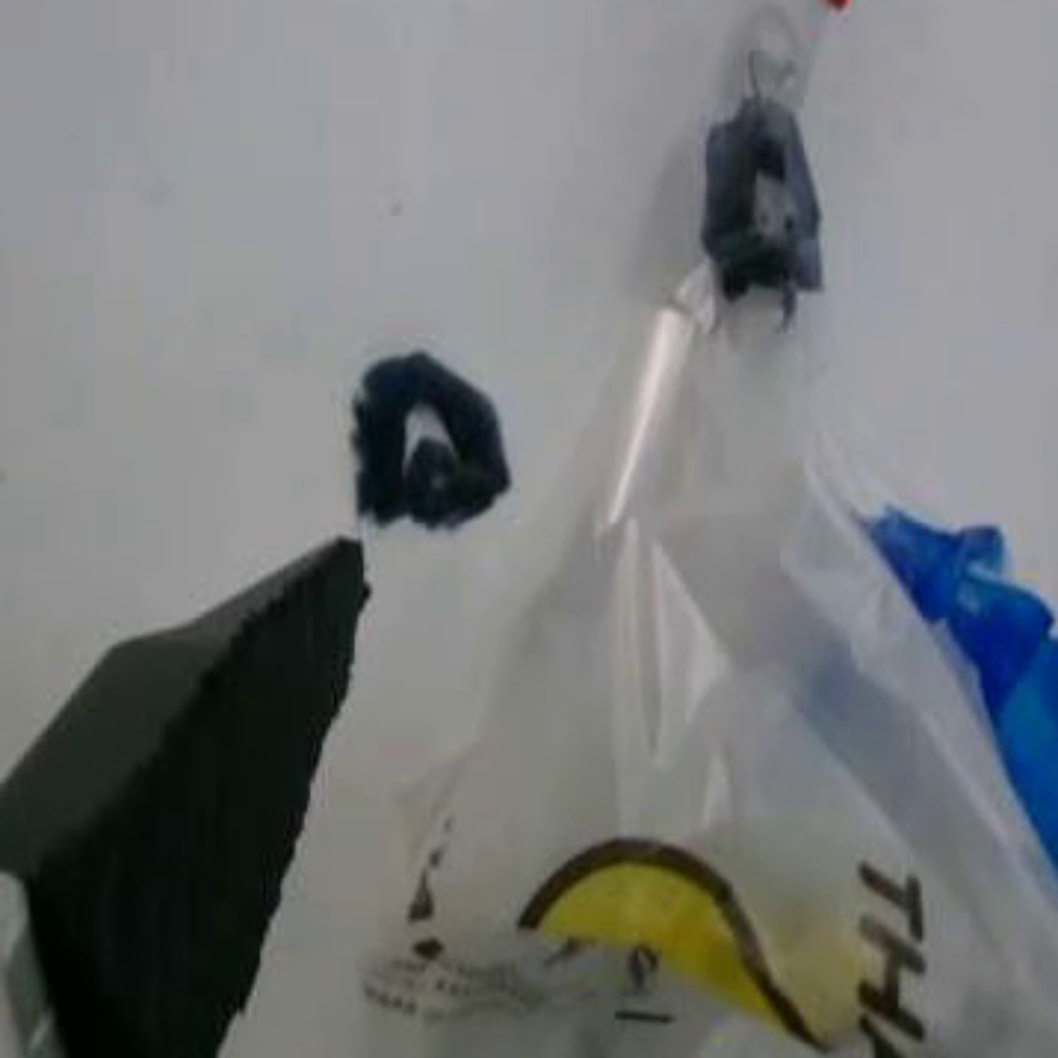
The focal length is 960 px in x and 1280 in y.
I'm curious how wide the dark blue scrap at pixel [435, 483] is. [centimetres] 5.4
